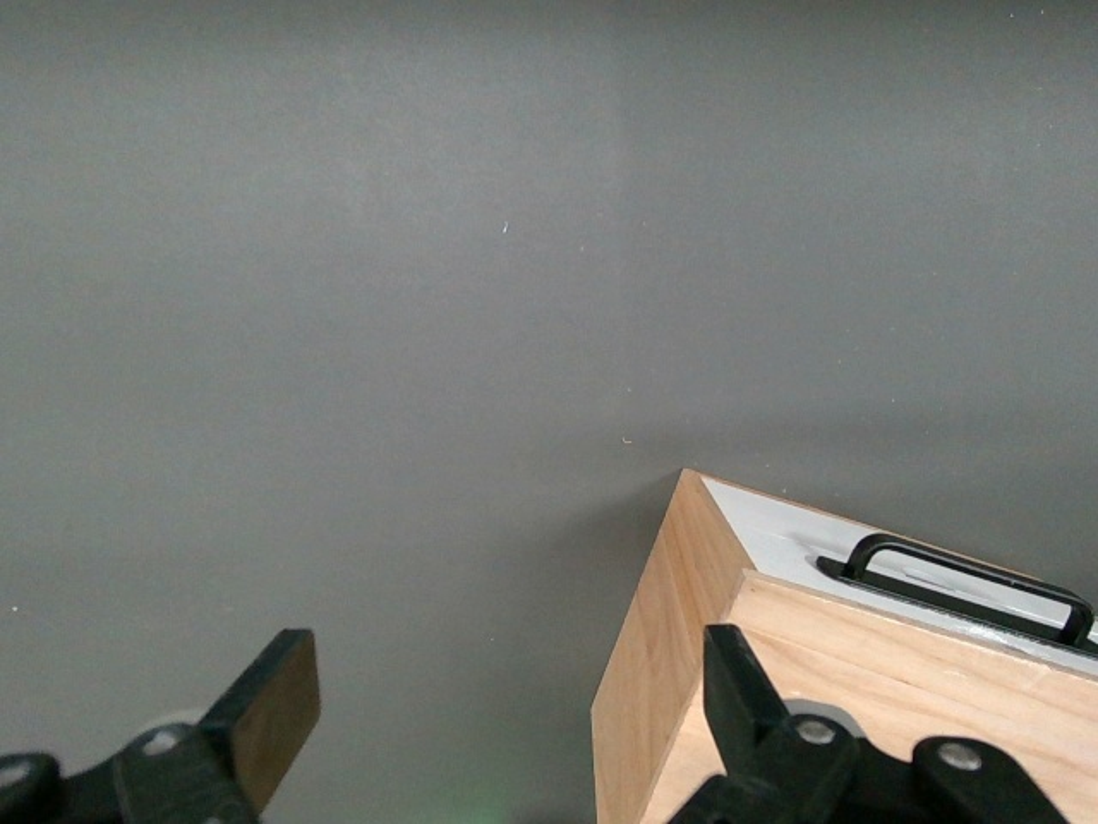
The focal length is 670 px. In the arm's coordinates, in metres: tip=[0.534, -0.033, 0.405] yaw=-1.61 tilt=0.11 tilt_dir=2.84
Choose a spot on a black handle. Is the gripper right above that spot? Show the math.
Black handle: at (1035, 584)
Spot straight below the gripper: (556, 398)
Offset right in the image ≈ 0.311 m
Offset up in the image ≈ -0.099 m
Image right, in the arm's axes = (cos(yaw), sin(yaw)) = (cos(-1.61), sin(-1.61)) = (-0.039, -0.999)
Image up, in the arm's axes = (-sin(yaw), cos(yaw)) = (0.999, -0.039)
Move = offset right × image right + offset up × image up = 0.311 × (-0.039, -0.999) + (-0.099) × (0.999, -0.039) = (-0.111, -0.307) m
Target = tip + move = (0.534, -0.033) + (-0.111, -0.307) = (0.423, -0.340) m
Length of the move = √((-0.111)² + (-0.307)²) = 0.326 m
Lined up (within 0.02 m)? 0.326 ≥ 0.02, so no
